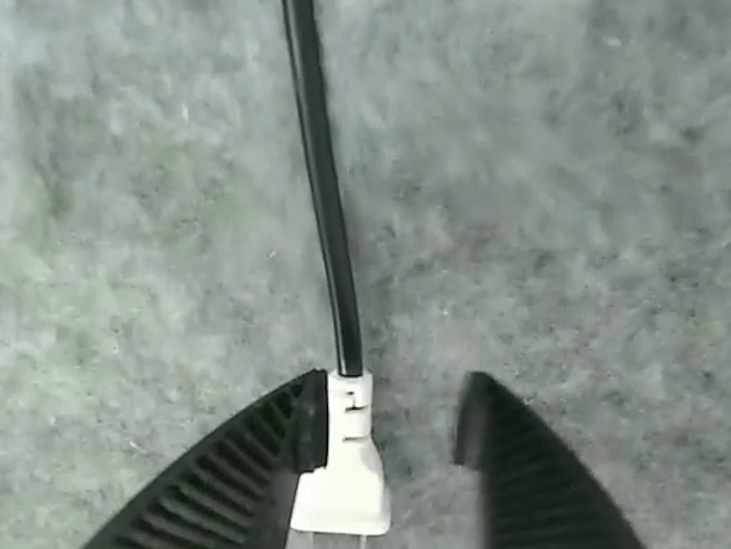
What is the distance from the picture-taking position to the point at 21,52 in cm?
12.1

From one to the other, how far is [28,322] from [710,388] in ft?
0.505

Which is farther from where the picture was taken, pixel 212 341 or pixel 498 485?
pixel 212 341

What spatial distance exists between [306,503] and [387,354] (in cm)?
3.9

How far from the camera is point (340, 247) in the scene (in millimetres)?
132

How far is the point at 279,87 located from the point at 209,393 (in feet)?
0.234

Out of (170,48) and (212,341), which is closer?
(170,48)

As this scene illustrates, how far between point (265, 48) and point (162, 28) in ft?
0.063

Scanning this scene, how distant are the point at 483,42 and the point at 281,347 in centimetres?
7.6

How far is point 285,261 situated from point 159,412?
0.050 metres

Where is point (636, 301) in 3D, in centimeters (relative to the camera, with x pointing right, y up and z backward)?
(5.8, -0.6, -13.5)

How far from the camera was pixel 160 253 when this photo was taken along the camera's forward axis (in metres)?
0.135

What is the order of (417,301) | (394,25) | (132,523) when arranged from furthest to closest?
1. (417,301)
2. (394,25)
3. (132,523)

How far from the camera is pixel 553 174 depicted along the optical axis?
0.125 metres

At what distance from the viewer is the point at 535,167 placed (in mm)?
125

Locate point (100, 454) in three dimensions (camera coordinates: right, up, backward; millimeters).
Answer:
(-65, -44, -155)

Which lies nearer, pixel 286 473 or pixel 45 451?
pixel 286 473

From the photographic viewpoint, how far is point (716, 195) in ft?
0.413

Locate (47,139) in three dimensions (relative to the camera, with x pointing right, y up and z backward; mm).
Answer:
(-62, 26, -127)

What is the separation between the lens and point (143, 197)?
0.131 meters

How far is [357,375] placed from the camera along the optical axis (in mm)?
141

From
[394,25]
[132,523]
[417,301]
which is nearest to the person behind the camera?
[132,523]

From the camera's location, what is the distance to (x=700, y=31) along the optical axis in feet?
0.376
